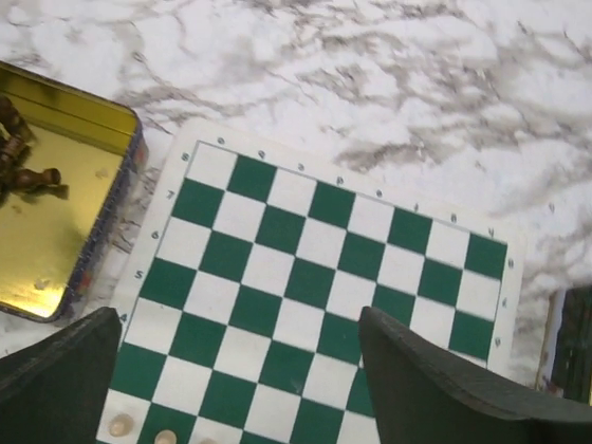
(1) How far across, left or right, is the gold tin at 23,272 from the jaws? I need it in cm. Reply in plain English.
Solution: Seen from the wrist camera, the gold tin at 23,272 is offset from the fingertips by 17.8 cm to the left.
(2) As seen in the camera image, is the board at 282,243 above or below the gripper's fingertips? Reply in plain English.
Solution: In the camera image, the board at 282,243 is above the gripper's fingertips.
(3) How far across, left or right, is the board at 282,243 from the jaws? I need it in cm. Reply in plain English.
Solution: Seen from the wrist camera, the board at 282,243 is offset from the fingertips by 2.8 cm to the right.
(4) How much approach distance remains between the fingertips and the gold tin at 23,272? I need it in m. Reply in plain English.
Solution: Depth-wise, along the approach, the gold tin at 23,272 lies in front of the fingers by 0.143 m.
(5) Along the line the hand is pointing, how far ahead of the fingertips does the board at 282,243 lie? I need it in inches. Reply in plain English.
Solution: The forward distance from the fingertips along the approach axis to the board at 282,243 is 7.1 in.
